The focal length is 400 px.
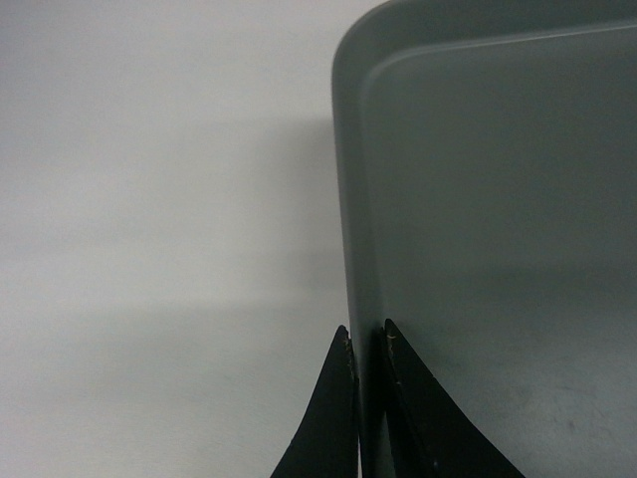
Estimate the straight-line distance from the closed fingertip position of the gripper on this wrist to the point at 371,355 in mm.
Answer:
7

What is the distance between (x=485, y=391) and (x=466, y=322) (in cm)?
1.8

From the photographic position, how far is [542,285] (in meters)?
0.106

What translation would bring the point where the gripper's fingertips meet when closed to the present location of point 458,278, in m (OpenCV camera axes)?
(0.028, -0.014, 0.010)

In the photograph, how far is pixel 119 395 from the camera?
157mm

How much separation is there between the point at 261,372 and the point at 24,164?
0.569 feet

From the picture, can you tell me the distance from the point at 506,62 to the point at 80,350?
199 mm

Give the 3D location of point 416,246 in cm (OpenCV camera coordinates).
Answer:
(2.7, 0.0, 11.5)

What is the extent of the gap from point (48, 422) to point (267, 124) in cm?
16.0

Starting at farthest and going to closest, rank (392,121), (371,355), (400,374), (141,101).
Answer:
(141,101), (392,121), (371,355), (400,374)

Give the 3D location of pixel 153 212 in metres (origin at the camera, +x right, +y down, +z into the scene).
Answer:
(-0.081, -0.016, 0.191)

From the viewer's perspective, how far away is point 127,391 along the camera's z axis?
0.516 feet

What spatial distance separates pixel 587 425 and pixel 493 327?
0.097 feet

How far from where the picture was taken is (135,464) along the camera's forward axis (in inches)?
5.81

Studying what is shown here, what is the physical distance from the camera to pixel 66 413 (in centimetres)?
15.6

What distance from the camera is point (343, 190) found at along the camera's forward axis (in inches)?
4.50

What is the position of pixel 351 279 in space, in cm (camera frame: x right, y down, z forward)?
(0.7, 0.9, 10.7)

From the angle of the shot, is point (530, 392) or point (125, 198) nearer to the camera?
point (530, 392)

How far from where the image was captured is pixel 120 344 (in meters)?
0.166

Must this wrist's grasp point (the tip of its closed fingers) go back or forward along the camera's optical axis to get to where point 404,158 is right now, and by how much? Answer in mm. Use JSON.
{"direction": "forward", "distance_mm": 30}

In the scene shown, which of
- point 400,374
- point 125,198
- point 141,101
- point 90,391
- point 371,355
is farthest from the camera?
point 141,101

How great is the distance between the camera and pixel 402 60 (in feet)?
0.463

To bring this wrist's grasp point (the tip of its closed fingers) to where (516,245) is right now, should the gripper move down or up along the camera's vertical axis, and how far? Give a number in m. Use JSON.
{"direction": "up", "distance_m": 0.023}

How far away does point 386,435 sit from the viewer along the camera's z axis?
9.2cm

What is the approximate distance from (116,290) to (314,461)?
0.147 m

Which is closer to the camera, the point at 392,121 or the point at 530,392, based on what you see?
the point at 530,392

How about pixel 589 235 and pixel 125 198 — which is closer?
pixel 589 235
